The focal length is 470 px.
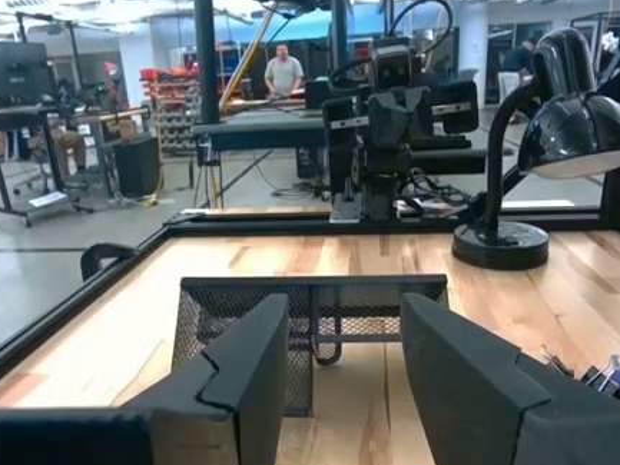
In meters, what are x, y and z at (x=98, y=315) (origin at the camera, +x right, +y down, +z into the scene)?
(-0.211, 0.083, 0.455)

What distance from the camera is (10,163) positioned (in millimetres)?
4419

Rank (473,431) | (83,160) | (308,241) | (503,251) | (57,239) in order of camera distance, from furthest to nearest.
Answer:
(83,160) > (57,239) > (308,241) > (503,251) > (473,431)

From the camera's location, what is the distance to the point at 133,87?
4.162 meters

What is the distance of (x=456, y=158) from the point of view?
749 mm

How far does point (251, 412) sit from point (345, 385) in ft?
0.919

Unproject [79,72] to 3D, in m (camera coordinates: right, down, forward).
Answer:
(-2.011, -1.398, 3.988)

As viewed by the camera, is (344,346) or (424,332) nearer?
(424,332)

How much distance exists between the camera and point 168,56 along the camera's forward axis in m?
4.095

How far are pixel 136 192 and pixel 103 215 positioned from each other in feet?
1.675

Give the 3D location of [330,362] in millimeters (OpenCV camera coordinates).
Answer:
(15, 101, 360)

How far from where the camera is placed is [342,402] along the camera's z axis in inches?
12.47

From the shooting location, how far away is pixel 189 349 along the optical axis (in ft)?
1.157

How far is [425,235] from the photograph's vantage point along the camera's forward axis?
23.33 inches

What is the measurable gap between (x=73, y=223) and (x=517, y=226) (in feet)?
10.757

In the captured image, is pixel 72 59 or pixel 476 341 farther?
pixel 72 59

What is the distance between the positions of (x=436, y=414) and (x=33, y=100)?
4383mm

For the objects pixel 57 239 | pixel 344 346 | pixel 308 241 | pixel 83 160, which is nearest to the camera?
pixel 344 346

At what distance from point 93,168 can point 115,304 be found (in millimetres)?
4016

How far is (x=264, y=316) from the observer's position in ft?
0.299

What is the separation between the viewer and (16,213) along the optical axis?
3.413 metres

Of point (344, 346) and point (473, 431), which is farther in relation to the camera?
point (344, 346)

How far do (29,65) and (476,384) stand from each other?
440.5 centimetres
